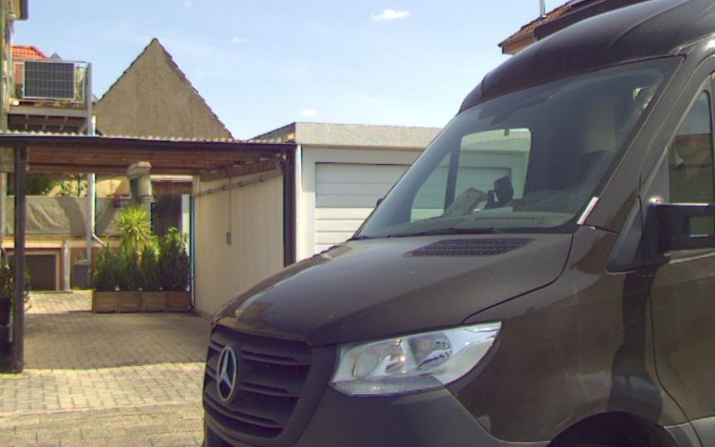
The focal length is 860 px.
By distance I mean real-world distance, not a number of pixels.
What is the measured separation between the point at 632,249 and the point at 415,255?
82 centimetres

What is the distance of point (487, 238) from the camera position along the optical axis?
3353mm

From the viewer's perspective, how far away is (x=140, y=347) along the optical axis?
32.1 feet

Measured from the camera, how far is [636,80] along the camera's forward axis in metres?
3.91

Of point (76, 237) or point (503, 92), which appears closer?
point (503, 92)

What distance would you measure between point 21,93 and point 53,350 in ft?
33.3

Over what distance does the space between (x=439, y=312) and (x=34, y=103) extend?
1702 cm

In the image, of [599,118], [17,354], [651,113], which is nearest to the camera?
[599,118]

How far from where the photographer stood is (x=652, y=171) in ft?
10.8

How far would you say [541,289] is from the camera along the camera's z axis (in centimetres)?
299

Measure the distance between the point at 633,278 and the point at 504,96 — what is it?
170 centimetres

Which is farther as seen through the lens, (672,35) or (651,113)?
(651,113)

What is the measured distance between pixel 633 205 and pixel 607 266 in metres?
0.27

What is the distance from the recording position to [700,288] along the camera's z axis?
324 centimetres

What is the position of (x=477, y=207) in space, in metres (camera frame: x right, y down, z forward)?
(0.57, -0.08, 4.14)

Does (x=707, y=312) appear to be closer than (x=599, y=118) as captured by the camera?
Yes

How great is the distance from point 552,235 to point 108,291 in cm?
1196

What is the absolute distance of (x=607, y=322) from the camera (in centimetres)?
308

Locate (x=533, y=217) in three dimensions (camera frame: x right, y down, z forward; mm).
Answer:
(705, -24, 3493)

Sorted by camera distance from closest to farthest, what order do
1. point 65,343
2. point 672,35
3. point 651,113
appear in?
point 672,35 < point 651,113 < point 65,343

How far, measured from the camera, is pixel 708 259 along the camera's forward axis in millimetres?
3313

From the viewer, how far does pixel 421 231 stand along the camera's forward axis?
397 cm

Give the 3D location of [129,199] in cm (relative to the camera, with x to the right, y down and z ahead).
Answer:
(-512, -52, 1905)
